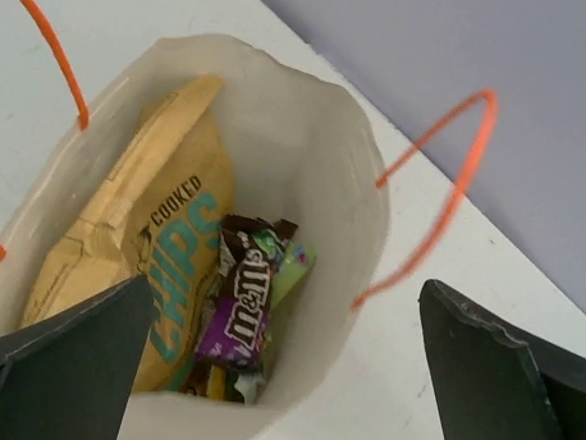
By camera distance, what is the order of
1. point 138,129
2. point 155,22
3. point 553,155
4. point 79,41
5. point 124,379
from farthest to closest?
1. point 155,22
2. point 79,41
3. point 553,155
4. point 138,129
5. point 124,379

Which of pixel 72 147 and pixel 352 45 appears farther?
pixel 352 45

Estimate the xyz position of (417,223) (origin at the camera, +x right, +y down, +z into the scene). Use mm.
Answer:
(148, 4, 592)

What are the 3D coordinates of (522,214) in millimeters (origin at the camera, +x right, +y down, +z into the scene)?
(275, -7, 591)

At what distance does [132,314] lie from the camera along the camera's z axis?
0.442 ft

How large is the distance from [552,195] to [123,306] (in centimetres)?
53.6

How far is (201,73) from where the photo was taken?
12.02 inches

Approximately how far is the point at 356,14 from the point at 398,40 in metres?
0.064

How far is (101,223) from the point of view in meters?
0.245

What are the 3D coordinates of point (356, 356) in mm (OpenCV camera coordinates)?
(64, 138, 503)

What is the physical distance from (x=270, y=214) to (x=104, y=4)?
1.305ft

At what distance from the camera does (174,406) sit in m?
0.209

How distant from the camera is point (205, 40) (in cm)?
29.2

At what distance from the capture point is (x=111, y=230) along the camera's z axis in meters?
0.243

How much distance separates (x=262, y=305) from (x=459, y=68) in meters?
0.360

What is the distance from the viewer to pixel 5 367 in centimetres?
8.1

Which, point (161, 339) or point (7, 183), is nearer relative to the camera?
point (161, 339)

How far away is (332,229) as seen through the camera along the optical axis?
31.4 cm

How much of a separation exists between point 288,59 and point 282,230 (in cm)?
36.4

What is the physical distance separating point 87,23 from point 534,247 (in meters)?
0.601

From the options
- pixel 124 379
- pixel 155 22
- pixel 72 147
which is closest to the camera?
pixel 124 379

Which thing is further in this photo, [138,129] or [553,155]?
[553,155]

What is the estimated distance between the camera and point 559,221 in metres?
0.559
